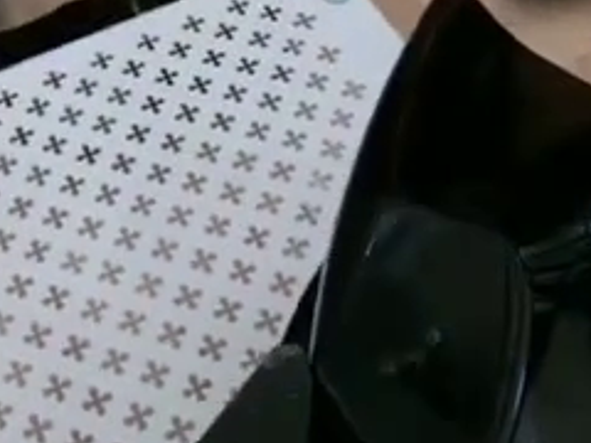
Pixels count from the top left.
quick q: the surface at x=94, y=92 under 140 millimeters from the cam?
No.
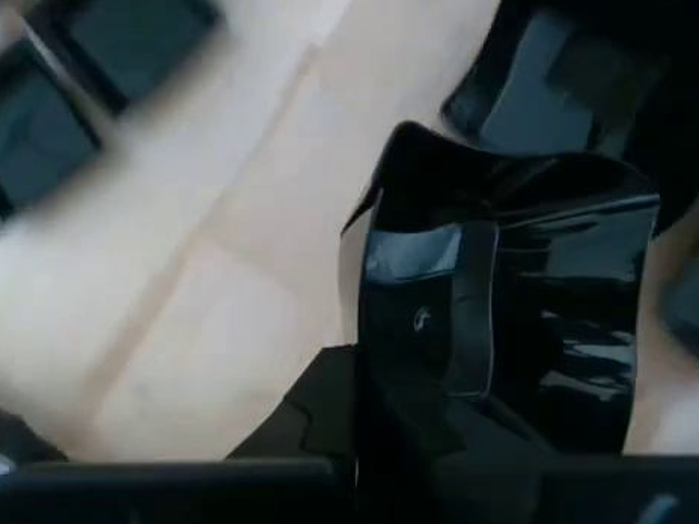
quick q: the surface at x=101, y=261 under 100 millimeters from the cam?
No.
